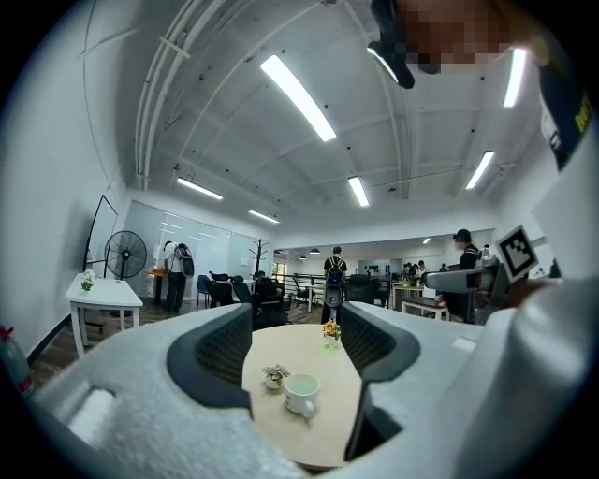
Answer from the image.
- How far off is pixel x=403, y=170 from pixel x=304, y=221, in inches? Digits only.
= 156.0
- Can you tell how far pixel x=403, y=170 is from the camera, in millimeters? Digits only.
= 2946
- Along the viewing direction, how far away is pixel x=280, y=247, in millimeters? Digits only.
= 6284
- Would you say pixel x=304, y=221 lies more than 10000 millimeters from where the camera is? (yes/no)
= No
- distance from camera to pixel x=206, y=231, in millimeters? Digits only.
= 4122
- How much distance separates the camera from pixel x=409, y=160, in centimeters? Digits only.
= 254.1
